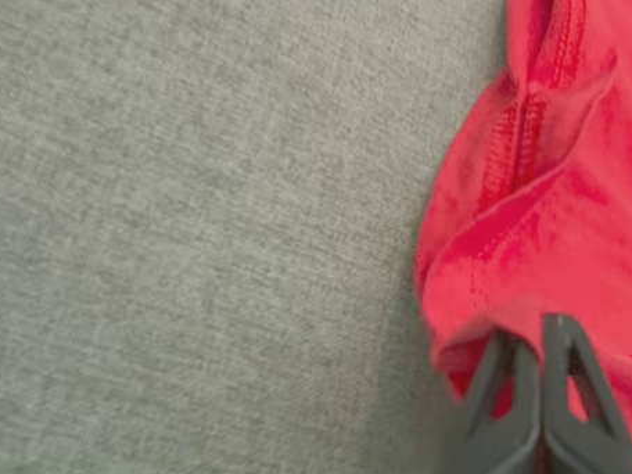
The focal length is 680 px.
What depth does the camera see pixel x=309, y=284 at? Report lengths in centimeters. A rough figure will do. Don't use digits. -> Fourteen centimetres.
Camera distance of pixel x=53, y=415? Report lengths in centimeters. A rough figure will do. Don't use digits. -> Twelve centimetres.
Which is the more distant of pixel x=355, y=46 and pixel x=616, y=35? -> Pixel x=616, y=35.
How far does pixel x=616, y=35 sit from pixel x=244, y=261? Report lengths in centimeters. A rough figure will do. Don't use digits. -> Fifteen centimetres.
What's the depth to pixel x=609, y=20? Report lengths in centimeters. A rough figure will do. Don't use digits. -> Twenty-one centimetres.
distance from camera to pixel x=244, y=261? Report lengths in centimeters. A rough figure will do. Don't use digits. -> Thirteen centimetres.
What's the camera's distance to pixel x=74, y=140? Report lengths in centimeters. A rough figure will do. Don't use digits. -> Thirteen centimetres.
